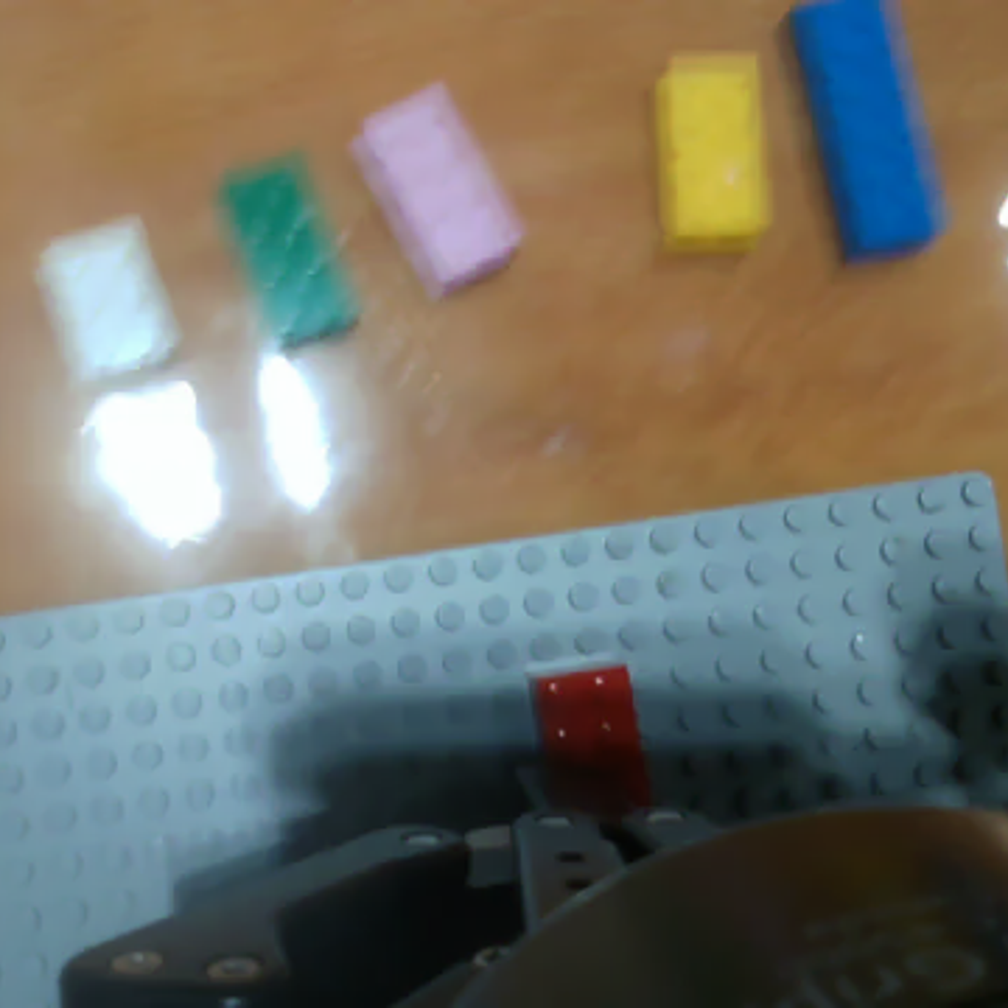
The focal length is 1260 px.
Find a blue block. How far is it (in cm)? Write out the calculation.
Position in the image: (886, 99)
Edges: (820, 136), (921, 113)
Size in pixels = √((921 − 820)² + (136 − 113)²) = 104 px
Actual size ≈ 1.8 cm
Distance = focal length × actual size / size in pixels = 1260 × 1.8 / 104 = 21.8 cm
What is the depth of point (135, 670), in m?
0.222
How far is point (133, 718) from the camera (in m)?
0.221
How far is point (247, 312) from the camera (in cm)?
22.9
